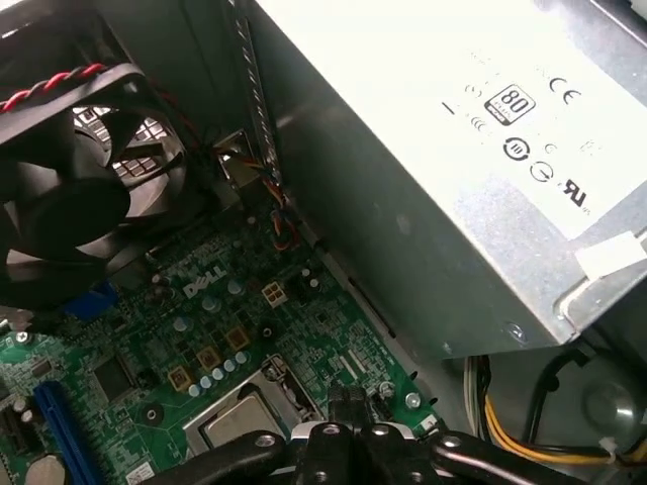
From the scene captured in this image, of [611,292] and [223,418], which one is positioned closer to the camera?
[611,292]

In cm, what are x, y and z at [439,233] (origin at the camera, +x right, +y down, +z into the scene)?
(3.0, -0.4, 10.4)

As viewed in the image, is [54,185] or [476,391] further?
[476,391]

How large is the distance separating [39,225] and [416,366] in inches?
7.50

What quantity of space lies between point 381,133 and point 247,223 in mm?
154

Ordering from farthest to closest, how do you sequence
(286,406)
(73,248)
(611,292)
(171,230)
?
(286,406)
(171,230)
(73,248)
(611,292)

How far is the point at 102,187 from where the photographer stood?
0.138m

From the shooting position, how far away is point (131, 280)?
0.718ft

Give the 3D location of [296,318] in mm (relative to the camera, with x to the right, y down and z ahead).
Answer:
(-15, 40, 227)

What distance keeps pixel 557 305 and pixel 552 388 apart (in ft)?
0.552

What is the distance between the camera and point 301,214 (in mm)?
251

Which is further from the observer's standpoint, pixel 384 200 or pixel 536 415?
pixel 536 415

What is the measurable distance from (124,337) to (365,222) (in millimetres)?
158

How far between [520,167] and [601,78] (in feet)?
0.120

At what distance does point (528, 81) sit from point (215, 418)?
200 millimetres

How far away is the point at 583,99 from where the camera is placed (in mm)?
103

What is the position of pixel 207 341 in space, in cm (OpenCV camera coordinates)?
(-6.5, 5.2, 22.3)

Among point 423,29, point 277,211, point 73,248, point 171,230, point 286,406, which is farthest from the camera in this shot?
point 277,211

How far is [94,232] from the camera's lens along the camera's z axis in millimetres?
153

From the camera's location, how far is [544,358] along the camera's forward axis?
22.8 centimetres

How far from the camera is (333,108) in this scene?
11.5cm

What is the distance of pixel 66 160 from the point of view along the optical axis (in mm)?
131

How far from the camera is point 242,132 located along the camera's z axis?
0.711 feet
